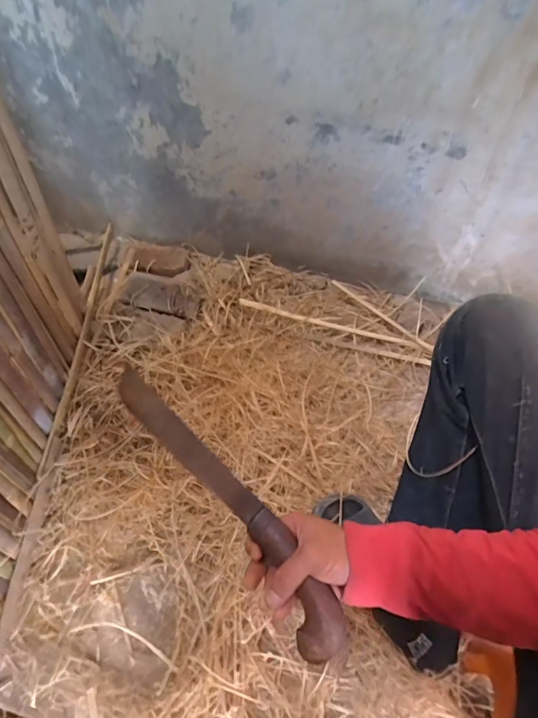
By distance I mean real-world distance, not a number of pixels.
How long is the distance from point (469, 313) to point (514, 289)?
0.71 metres

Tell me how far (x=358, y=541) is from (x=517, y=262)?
89.8cm

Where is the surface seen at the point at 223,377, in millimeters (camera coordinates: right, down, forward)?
(-94, 39, 890)

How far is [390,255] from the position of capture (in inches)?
44.51

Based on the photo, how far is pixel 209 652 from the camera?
64.1 centimetres

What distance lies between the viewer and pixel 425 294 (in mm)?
1181

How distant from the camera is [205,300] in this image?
1.10 meters

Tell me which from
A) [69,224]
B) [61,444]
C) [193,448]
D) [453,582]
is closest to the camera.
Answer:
[453,582]

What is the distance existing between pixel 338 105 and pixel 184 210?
0.49 metres

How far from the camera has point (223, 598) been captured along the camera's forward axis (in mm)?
680

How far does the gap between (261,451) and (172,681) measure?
36.7cm

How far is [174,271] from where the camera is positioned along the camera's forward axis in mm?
1177

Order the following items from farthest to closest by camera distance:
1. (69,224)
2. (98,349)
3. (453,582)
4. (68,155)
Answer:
(69,224)
(68,155)
(98,349)
(453,582)

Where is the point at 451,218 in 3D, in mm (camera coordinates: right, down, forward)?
(432, -333, 1011)

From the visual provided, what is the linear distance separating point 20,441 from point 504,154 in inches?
41.91

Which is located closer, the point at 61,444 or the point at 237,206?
the point at 61,444

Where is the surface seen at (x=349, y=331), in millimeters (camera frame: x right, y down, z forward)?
(201, -69, 1069)

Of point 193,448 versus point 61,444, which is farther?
point 61,444

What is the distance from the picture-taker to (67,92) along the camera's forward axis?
3.453 feet

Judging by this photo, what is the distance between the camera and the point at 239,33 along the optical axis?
900 mm

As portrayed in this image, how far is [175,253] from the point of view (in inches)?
47.48

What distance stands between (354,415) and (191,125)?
2.590 feet

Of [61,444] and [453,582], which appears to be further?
[61,444]
